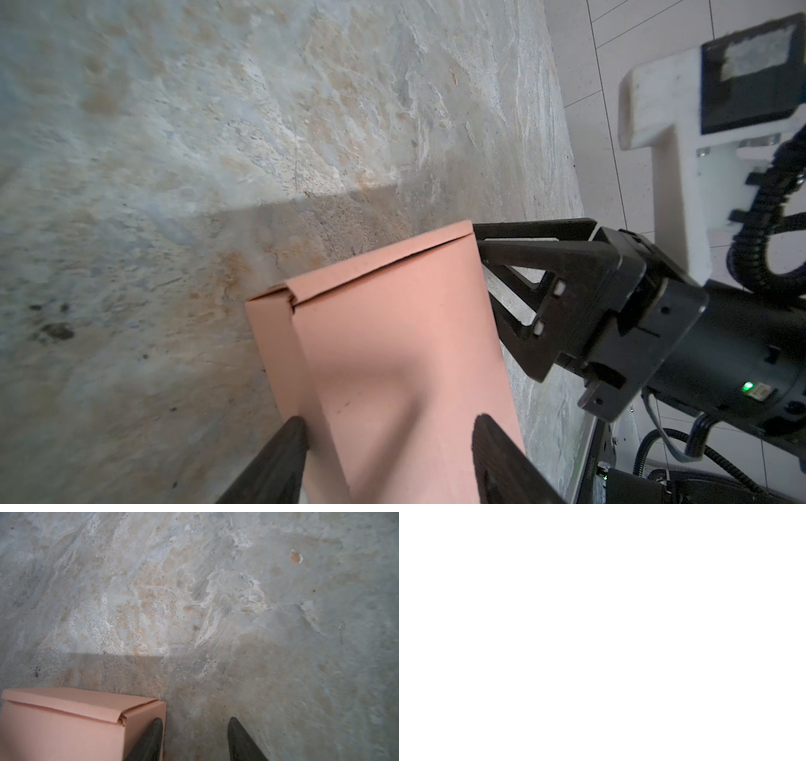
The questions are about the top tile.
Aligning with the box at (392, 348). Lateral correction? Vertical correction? Right: 0.2 centimetres, then up: 2.0 centimetres.
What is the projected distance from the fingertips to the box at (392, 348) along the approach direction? 1.5 centimetres.
